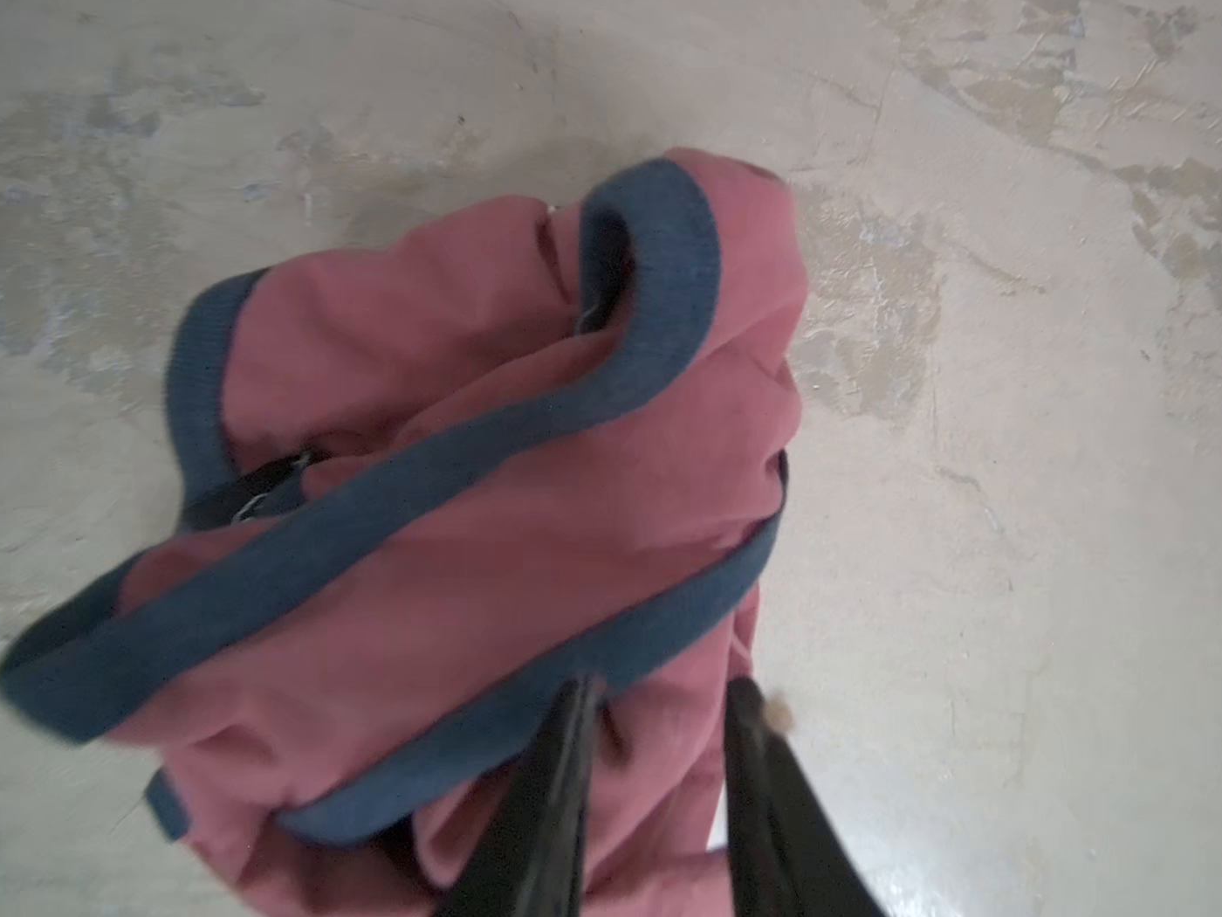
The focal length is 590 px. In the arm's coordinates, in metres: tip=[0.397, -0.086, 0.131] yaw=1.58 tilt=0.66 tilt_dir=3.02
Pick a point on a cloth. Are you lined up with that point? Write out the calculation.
Cloth: at (344, 632)
Going straight down, the gripper lands at: (644, 681)
Offset right in the image ≈ -0.057 m
Offset up in the image ≈ 0.010 m
Image right, in the arm's axes = (cos(yaw), sin(yaw)) = (cos(1.58), sin(1.58)) = (-0.009, 1.000)
Image up, in the arm's axes = (-sin(yaw), cos(yaw)) = (-1.000, -0.009)
Move = offset right · image right + offset up · image up = -0.057 · (-0.009, 1.000) + 0.010 · (-1.000, -0.009) = (-0.009, -0.057) m
Goal = tip + move = (0.397, -0.086) + (-0.009, -0.057) = (0.388, -0.143) m
Distance to move = √((-0.009)² + (-0.057)²) = 0.058 m
Lined up (within 0.02 m)? 0.058 ≥ 0.02, so no
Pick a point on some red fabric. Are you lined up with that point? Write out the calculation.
Red fabric: at (379, 345)
Going straight down, the gripper lands at: (644, 681)
Offset right in the image ≈ -0.064 m
Offset up in the image ≈ 0.069 m
Image right, in the arm's axes = (cos(yaw), sin(yaw)) = (cos(1.58), sin(1.58)) = (-0.009, 1.000)
Image up, in the arm's axes = (-sin(yaw), cos(yaw)) = (-1.000, -0.009)
Move = offset right · image right + offset up · image up = -0.064 · (-0.009, 1.000) + 0.069 · (-1.000, -0.009) = (-0.068, -0.065) m
Goal = tip + move = (0.397, -0.086) + (-0.068, -0.065) = (0.329, -0.151) m
Distance to move = √((-0.068)² + (-0.065)²) = 0.094 m
Lined up (within 0.02 m)? 0.094 ≥ 0.02, so no
